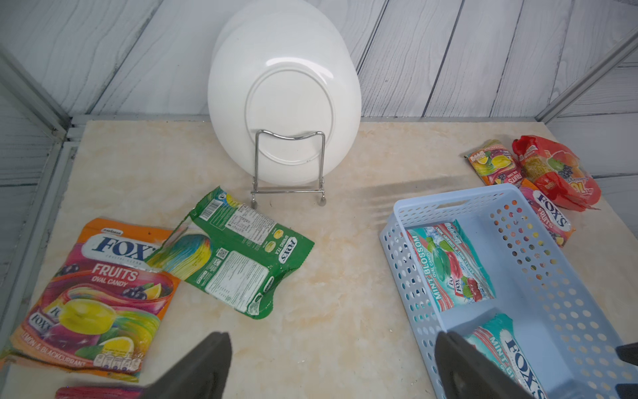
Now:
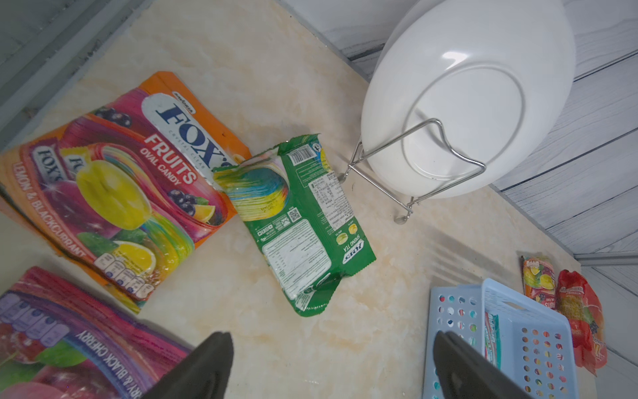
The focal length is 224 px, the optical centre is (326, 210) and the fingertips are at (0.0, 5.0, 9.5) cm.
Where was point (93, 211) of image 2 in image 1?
[77, 334]
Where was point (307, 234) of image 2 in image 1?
[238, 260]
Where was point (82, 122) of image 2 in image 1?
[50, 286]
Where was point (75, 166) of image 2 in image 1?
[55, 313]
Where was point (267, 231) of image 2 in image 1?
[204, 277]
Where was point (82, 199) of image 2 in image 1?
[68, 331]
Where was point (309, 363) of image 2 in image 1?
[290, 350]
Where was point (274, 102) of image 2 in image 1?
[180, 186]
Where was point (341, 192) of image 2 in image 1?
[256, 214]
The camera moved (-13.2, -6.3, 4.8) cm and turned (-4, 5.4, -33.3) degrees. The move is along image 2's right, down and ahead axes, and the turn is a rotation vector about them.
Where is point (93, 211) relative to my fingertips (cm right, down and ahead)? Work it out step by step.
In image 1: (77, 334)
Lens distortion: small
Without the rotation = (77, 334) rotated by (4, -5.4, 33.3) degrees = (1, 151)
Disparity in x = 1 − 93 = -92 px
Pixels from centre = 1 − 326 = -325 px
Depth = (focal length × move right − pixels from centre × move ahead) ÷ disparity = (224 × (-13.2) − (-325) × 4.8) ÷ (-92) = (-2956.8 − (-1560)) ÷ (-92) = -1396.8 ÷ (-92) = 15.2 cm
Right of the camera = (x − centre x) × depth ÷ focal length = (93 − 326) × 15.2 ÷ 224 = -15.8 cm
Down from the camera = (y − centre y) × depth ÷ focal length = (211 − 210) × 15.2 ÷ 224 = 0.1 cm
From the fingertips = (right, down, depth) − fingertips = (-15.8, 0.1, 15.2) − (0.0, 5.0, 9.5) = (-15.8, -4.9, 5.7) cm
Between the fingers? no
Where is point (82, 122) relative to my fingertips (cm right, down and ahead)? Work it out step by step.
In image 1: (50, 286)
Lens distortion: small
Without the rotation = (50, 286) rotated by (4, -5.4, 33.3) degrees = (-3, 87)
Disparity in x = -3 − 82 = -85 px
Pixels from centre = -3 − 326 = -329 px
Depth = (focal length × move right − pixels from centre × move ahead) ÷ disparity = (224 × (-13.2) − (-329) × 4.8) ÷ (-85) = (-2956.8 − (-1579.2)) ÷ (-85) = -1377.6 ÷ (-85) = 16.2 cm
Right of the camera ≈ -17.7 cm
Down from the camera ≈ -6.0 cm
From the fingertips = (right, down, depth) − fingertips = (-17.7, -6.0, 16.2) − (0.0, 5.0, 9.5) = (-17.7, -11.0, 6.7) cm
Between the fingers? no
